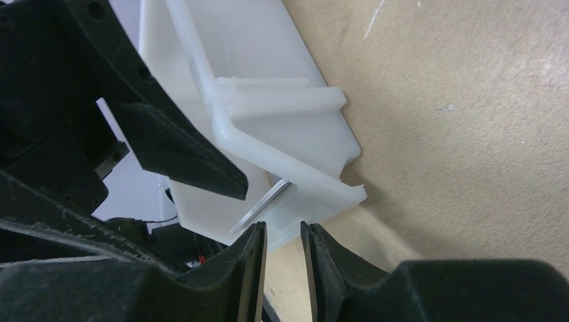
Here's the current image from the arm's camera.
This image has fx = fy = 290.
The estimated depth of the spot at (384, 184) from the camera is 15 centimeters.
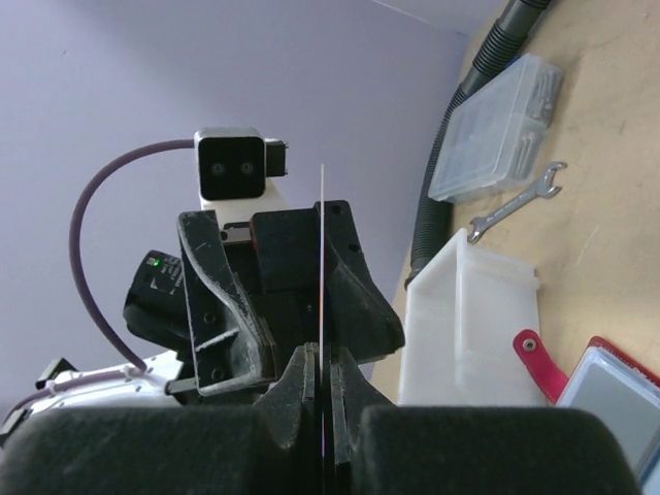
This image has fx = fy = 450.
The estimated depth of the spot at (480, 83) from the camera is 61 centimeters.
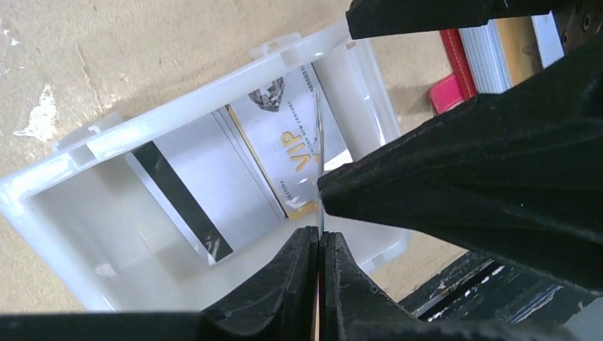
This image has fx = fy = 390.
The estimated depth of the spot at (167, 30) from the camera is 23 centimeters.
